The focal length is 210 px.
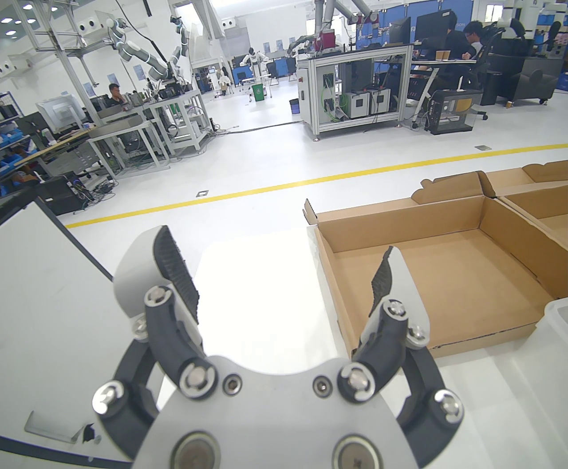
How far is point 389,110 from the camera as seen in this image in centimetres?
288.3

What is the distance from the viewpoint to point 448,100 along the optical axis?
2.370 m

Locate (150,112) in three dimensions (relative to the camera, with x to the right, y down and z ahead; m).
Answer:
(-2.000, -1.973, 3.235)

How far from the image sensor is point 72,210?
2.672 m

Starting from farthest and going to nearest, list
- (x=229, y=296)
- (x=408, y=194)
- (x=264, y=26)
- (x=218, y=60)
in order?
(x=218, y=60), (x=264, y=26), (x=408, y=194), (x=229, y=296)

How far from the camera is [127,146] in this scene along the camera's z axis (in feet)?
11.621

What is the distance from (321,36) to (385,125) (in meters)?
1.387

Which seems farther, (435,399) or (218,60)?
(218,60)

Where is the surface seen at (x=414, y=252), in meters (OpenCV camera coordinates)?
(0.246, 0.026, 0.373)

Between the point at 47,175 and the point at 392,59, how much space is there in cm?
478.1

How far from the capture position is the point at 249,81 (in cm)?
587.4

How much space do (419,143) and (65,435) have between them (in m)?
3.164

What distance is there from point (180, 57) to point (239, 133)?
175.7cm

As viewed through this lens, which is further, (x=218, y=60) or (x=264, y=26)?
(x=218, y=60)

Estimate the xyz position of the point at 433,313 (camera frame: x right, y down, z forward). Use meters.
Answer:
(0.218, 0.105, 0.285)

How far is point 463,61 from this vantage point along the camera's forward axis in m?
2.270

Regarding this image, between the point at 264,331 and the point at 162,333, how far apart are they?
27.6cm

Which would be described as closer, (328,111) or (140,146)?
(328,111)

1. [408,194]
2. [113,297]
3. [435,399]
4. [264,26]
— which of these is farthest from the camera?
[264,26]

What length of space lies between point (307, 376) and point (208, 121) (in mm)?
4659

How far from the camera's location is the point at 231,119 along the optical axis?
4485mm

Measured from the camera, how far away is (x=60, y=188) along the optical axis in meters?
2.486

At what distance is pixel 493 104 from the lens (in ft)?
9.861
